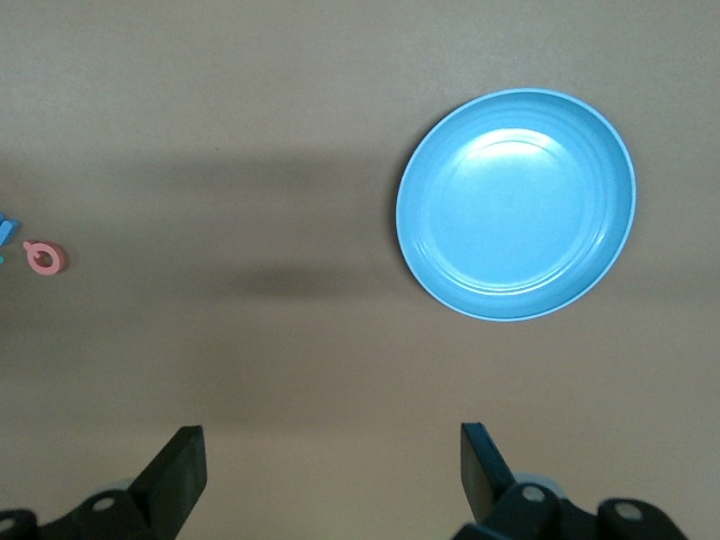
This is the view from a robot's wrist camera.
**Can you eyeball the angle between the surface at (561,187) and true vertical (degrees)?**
Roughly 87 deg.

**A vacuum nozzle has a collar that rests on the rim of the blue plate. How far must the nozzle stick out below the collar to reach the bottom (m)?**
Roughly 0.021 m.

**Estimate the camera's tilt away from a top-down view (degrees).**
Roughly 19 deg.

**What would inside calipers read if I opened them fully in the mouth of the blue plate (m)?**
Roughly 0.189 m.

